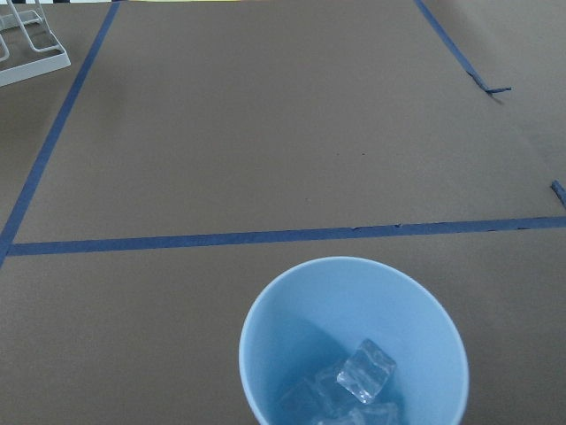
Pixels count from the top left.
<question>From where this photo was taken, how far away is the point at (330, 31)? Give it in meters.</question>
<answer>0.486 meters</answer>
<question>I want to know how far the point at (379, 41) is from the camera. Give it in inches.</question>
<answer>18.6 inches</answer>
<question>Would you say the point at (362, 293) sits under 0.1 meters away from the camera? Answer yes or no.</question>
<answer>no</answer>
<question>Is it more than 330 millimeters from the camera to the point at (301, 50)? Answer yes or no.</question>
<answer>yes</answer>
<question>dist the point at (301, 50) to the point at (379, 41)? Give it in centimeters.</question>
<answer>9.5 centimeters</answer>
